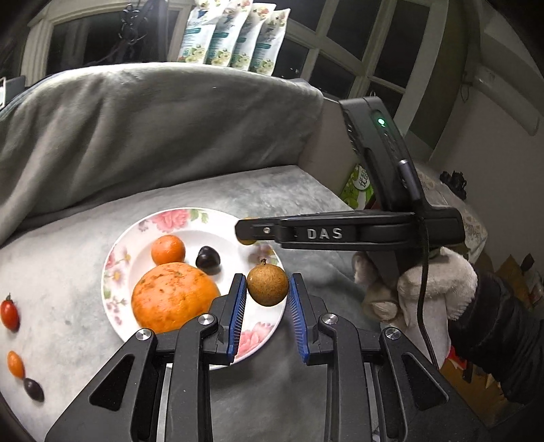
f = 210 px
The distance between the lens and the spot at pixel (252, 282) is 4.7 inches.
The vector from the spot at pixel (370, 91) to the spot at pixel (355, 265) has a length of 81.6 inches.
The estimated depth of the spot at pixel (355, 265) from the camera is 6.1 inches.
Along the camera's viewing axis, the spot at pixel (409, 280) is 4.4 inches out.
